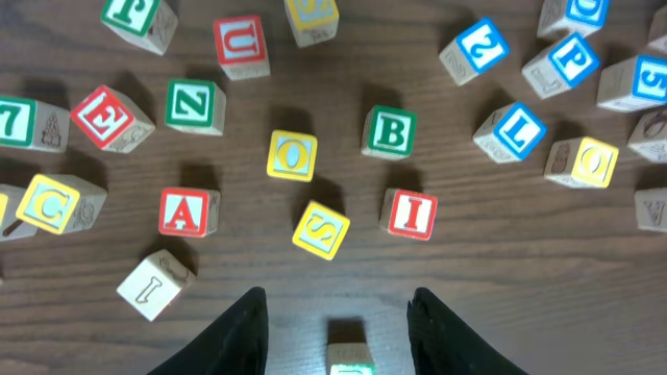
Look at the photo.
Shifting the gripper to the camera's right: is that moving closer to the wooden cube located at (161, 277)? no
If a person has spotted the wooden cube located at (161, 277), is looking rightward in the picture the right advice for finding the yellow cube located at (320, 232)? yes
